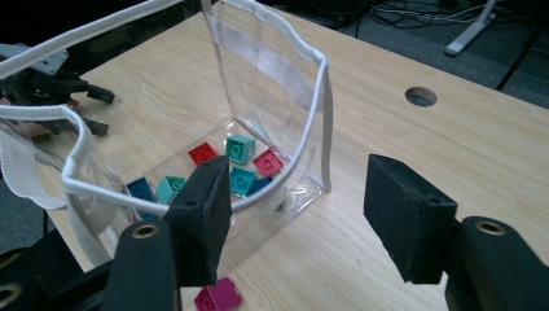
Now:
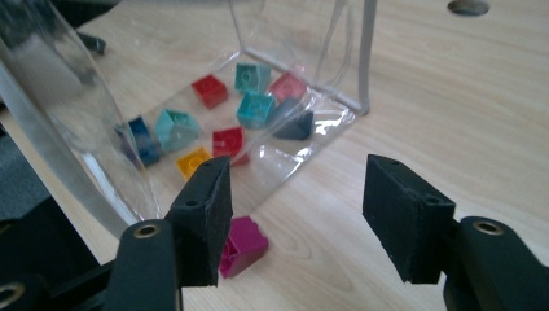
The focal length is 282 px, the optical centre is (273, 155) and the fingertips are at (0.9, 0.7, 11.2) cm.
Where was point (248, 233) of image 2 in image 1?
[225, 293]
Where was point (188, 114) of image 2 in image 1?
[184, 179]
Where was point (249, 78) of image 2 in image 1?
[237, 150]
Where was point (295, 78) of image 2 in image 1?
[274, 154]
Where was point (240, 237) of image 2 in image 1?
[218, 296]
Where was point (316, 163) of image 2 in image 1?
[284, 233]
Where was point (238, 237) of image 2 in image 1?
[217, 296]
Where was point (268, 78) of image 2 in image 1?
[253, 150]
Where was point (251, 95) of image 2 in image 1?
[237, 169]
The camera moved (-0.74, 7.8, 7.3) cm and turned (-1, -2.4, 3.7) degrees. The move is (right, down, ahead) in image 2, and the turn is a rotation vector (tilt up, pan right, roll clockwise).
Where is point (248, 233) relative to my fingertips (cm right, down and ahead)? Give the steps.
Same point in image 1: (225, 293)
Lens distortion: small
Corrected for the turn = (225, 293) rotated by (1, 2.4, -3.7) degrees = (246, 289)
Parallax in y = 289 - 233 = 56 px
Pixels from centre = 289 - 155 = 134 px
Depth = (focal length · move down - pixels from centre · move ahead) / parallax = (282 · 7.8 - 134 · 7.3) / 56 = (2199.6 - 978.2) / 56 = 1221.4 / 56 = 21.8 cm
Right of the camera = (x - centre x) · depth / focal length = (248 - 273) · 21.8 / 282 = -1.9 cm
Down from the camera = (y - centre y) · depth / focal length = (233 - 155) · 21.8 / 282 = 6.0 cm
Offset = (right, down, depth) - fingertips = (-1.9, 6.0, 21.8) - (0.9, 0.7, 11.2) = (-2.8, 5.3, 10.6) cm
Is that point where the fingertips would close? no
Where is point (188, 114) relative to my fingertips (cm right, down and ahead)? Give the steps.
Same point in image 1: (184, 179)
Lens distortion: small
Corrected for the turn = (184, 179) rotated by (1, 2.4, -3.7) degrees = (198, 179)
Parallax in y = 179 - 114 = 65 px
Pixels from centre = 179 - 155 = 24 px
Depth = (focal length · move down - pixels from centre · move ahead) / parallax = (282 · 7.8 - 24 · 7.3) / 65 = (2199.6 - 175.2) / 65 = 2024.4 / 65 = 31.1 cm
Right of the camera = (x - centre x) · depth / focal length = (188 - 273) · 31.1 / 282 = -9.4 cm
Down from the camera = (y - centre y) · depth / focal length = (114 - 155) · 31.1 / 282 = -4.5 cm
Offset = (right, down, depth) - fingertips = (-9.4, -4.5, 31.1) - (0.9, 0.7, 11.2) = (-10.3, -5.2, 19.9) cm
Is that point where the fingertips would close? no
